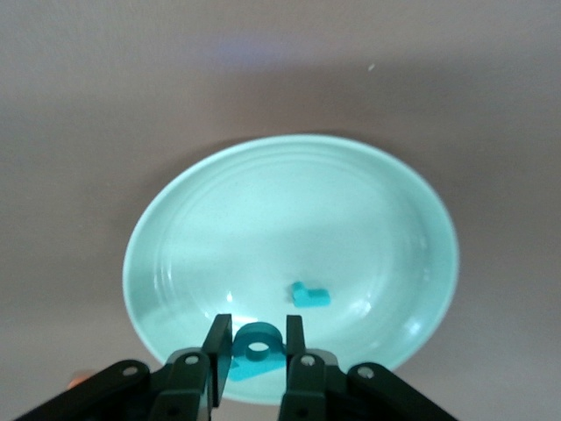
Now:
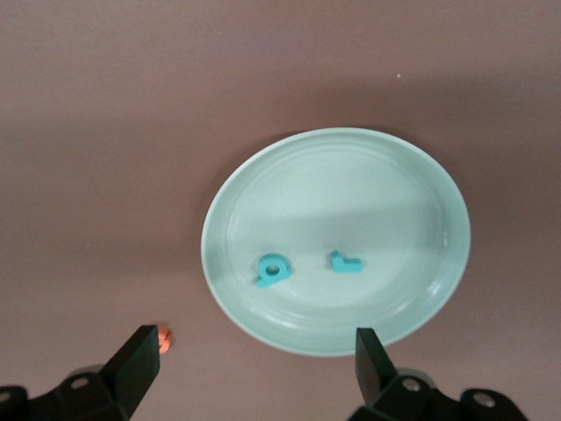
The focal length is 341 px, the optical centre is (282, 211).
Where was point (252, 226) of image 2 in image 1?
[193, 256]
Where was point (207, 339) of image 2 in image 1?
hidden
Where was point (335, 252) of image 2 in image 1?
[297, 283]
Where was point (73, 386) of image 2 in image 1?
on the gripper
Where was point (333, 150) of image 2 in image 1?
[290, 161]
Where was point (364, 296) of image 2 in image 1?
[332, 331]
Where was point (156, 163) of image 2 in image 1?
[61, 179]
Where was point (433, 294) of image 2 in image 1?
[411, 331]
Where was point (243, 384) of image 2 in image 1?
out of view
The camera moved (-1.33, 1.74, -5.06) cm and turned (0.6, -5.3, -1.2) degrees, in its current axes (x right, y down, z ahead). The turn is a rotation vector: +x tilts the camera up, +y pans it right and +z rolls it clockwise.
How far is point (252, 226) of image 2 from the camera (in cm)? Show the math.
Same point in image 1: (193, 256)
Lens distortion: small
Without the rotation = (193, 256) rotated by (-0.6, 5.3, 1.2) degrees = (225, 257)
Disparity in y = 257 - 226 = 31 px
Pixels from centre = 257 - 211 = 46 px
Depth = (focal length · move down - pixels from centre · move ahead) / disparity = (341 · 1.74 - 46 · (-5.06)) / 31 = (593.34 - (-232.76)) / 31 = 826.1 / 31 = 26.6 cm
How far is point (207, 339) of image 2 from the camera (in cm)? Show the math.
Same point in image 1: hidden, so can't triangulate
Depth by eye ≈ 33.1 cm
